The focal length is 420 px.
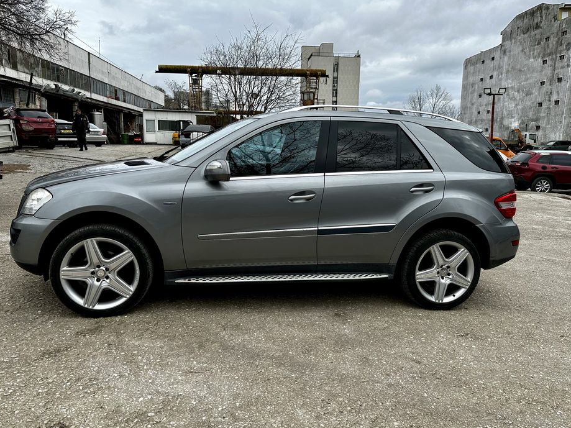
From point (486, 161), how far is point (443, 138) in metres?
0.45

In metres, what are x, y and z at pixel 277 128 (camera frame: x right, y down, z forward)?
(-0.07, -0.73, 3.54)

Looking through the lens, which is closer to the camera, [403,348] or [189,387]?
[189,387]

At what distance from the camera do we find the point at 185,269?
3.35m

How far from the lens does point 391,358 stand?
2.86 metres

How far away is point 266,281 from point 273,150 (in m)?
1.08

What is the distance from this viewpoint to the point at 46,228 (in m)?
3.12

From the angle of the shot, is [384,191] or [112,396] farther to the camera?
[384,191]

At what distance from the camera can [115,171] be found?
3344 millimetres

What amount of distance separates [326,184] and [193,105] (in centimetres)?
3224

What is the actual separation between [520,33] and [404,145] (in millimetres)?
59983

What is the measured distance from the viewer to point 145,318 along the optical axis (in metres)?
3.32

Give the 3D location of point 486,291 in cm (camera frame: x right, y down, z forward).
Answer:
(205, 79, 429)

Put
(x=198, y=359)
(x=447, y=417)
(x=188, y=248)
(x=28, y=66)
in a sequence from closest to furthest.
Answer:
(x=447, y=417), (x=198, y=359), (x=188, y=248), (x=28, y=66)

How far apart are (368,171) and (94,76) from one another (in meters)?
45.4

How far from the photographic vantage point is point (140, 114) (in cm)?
5506

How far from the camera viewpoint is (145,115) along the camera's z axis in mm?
34538

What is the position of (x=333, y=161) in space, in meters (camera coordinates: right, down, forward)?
(0.40, -0.44, 3.50)

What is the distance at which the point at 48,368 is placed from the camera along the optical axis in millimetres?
2599

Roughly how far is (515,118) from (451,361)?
58.5 m

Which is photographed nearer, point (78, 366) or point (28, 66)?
point (78, 366)

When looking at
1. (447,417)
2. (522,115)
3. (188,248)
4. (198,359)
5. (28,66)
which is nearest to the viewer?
(447,417)

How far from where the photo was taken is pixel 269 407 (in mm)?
2306
